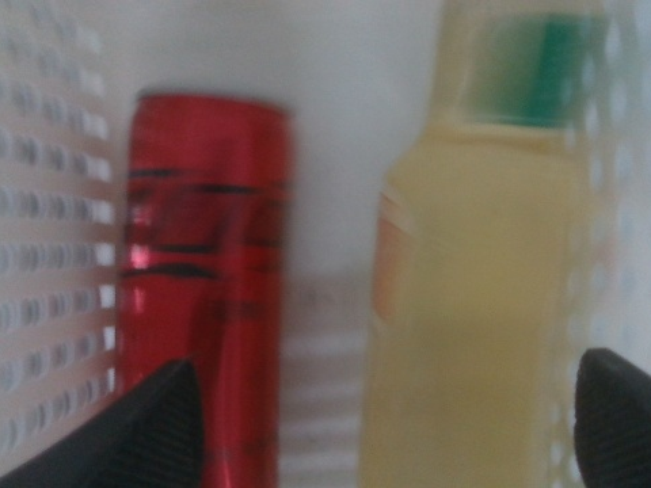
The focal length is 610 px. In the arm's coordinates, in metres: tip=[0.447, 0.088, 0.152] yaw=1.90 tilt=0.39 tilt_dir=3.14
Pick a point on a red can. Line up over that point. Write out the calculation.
Red can: pixel (204, 271)
Where the gripper would land: (340, 327)
Offset right in the picture ≈ -0.046 m
Offset up in the picture ≈ 0.023 m
Picture right, in the arm's axes = (cos(yaw), sin(yaw)) = (cos(1.90), sin(1.90)) = (-0.323, 0.946)
Picture up, in the arm's axes = (-sin(yaw), cos(yaw)) = (-0.946, -0.323)
Move = offset right × picture right + offset up × picture up = -0.046 × (-0.323, 0.946) + 0.023 × (-0.946, -0.323) = (-0.007, -0.051) m
Target = tip + move = (0.447, 0.088) + (-0.007, -0.051) = (0.440, 0.037) m
Distance to move = √((-0.007)² + (-0.051)²) = 0.051 m
Already lined up (within 0.02 m)? 0.051 ≥ 0.02, so no
